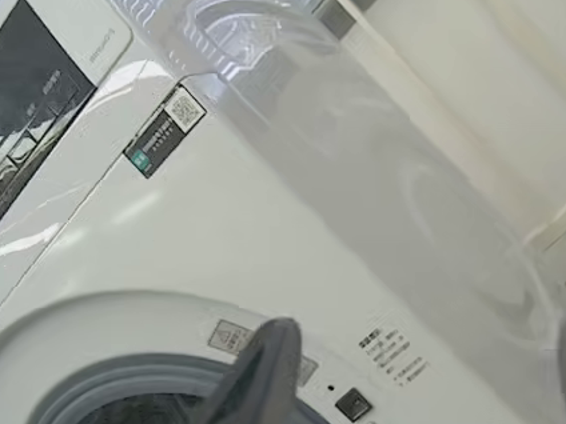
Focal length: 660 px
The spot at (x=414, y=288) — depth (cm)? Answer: 43.4 cm
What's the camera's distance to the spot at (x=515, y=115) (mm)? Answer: 1173 mm
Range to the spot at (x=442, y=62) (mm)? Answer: 1190 mm
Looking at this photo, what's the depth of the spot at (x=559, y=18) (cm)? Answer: 111.1 cm
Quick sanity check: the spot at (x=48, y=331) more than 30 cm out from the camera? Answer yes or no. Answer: yes
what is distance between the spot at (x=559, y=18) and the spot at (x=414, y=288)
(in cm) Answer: 87.6 cm
